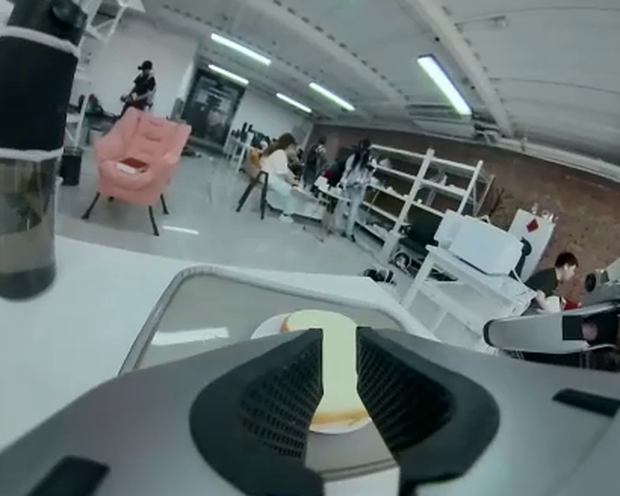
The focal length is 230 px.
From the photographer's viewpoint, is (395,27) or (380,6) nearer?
(380,6)

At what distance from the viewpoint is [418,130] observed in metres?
4.147

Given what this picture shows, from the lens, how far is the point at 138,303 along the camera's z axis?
0.758 feet

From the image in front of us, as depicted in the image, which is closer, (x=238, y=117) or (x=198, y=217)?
(x=198, y=217)

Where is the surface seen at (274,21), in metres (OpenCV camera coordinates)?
(-0.732, -3.710, 2.741)

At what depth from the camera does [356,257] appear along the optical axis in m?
3.136

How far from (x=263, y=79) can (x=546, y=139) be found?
19.897ft

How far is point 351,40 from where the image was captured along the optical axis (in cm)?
256.1

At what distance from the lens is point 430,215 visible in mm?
3564

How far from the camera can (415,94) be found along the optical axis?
11.084ft

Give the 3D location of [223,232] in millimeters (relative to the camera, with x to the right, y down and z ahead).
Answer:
(-883, -147, 2288)

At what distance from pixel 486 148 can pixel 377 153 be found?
2.341m

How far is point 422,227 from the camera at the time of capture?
3392mm

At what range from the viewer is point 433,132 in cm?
388.1

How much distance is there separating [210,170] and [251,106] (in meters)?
2.022

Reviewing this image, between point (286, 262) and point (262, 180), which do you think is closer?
point (286, 262)

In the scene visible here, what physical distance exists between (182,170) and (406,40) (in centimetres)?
407.5
